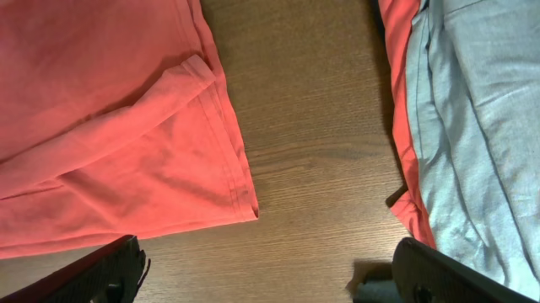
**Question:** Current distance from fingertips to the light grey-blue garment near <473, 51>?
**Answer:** Around 8.1 inches

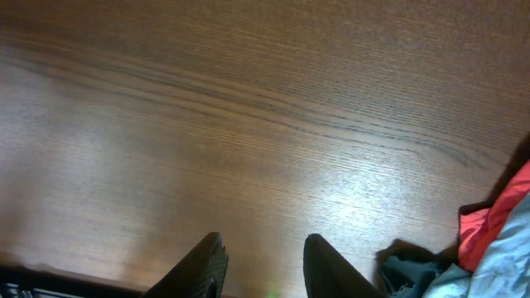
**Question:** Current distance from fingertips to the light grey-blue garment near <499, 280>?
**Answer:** Around 12.1 inches

